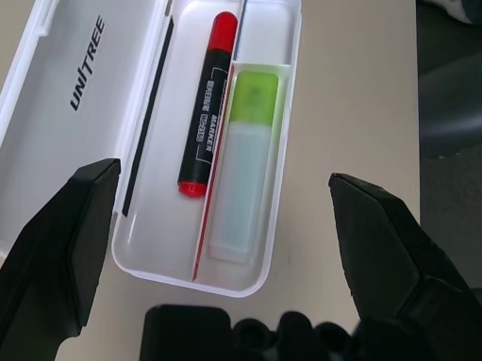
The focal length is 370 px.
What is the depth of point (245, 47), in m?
0.247
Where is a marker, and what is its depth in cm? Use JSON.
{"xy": [198, 152], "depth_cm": 21.5}
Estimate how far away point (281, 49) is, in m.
0.243
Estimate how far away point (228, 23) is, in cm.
24.4
